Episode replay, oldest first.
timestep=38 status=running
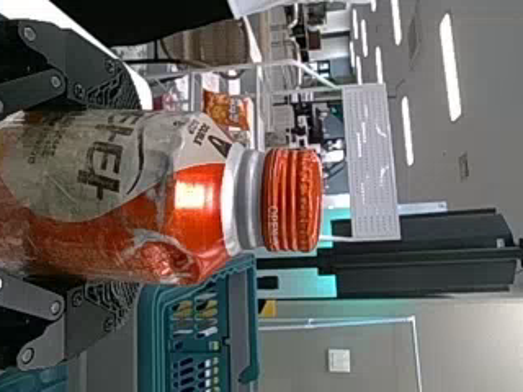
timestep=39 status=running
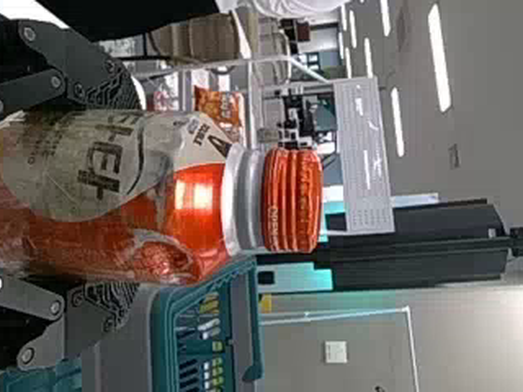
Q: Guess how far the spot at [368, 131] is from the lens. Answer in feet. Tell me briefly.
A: It's roughly 5.0ft from the lens.
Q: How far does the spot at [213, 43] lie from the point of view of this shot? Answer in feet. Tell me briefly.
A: Looks like 7.1ft.
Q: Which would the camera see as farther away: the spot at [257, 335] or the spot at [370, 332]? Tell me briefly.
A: The spot at [370, 332].
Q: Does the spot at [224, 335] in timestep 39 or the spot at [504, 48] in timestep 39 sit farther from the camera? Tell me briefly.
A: The spot at [504, 48] in timestep 39 is farther.
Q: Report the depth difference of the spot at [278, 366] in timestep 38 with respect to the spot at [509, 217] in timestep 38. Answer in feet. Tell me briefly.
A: -2.6ft, approximately.
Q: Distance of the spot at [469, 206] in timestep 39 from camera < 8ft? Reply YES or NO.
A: YES
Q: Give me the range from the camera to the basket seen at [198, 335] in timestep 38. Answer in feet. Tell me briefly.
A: Close to 1.7ft.
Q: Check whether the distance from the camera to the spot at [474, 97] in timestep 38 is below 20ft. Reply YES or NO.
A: YES
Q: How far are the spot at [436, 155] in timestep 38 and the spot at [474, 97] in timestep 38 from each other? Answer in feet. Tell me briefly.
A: It's about 4.0ft.
